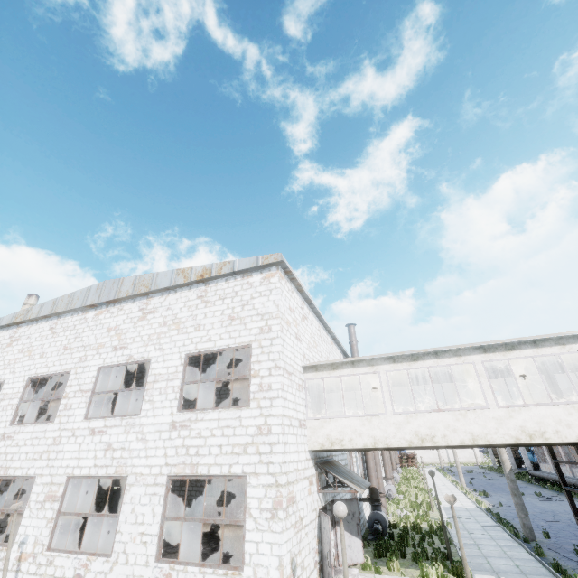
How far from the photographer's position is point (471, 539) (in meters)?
15.5

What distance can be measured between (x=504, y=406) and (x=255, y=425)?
7958 mm

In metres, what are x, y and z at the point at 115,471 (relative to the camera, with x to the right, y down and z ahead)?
(-6.03, 6.34, 10.02)

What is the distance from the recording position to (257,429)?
354 inches

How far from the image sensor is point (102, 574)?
8648 mm

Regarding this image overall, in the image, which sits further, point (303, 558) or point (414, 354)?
point (414, 354)

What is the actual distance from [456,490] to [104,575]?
35609 millimetres

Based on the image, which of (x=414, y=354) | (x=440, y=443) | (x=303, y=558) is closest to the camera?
(x=303, y=558)

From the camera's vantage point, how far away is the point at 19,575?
9531 millimetres

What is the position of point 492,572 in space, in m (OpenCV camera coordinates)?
(8.16, 11.34, 11.58)

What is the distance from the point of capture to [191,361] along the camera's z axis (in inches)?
876

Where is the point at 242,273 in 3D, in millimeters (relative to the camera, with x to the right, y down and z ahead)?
(-1938, -658, 12039)

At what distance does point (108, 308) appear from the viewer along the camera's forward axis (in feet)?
46.0

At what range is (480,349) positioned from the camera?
10148 millimetres

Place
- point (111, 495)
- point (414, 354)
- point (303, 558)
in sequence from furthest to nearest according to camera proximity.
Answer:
point (111, 495) > point (414, 354) > point (303, 558)

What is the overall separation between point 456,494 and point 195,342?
33152 millimetres

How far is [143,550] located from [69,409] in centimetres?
649

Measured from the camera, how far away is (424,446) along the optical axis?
9953mm

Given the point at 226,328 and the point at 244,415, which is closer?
the point at 244,415

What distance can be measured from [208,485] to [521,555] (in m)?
16.2

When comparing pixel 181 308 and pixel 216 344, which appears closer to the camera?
pixel 216 344

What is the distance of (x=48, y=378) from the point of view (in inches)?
762

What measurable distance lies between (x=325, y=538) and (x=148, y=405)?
768 centimetres
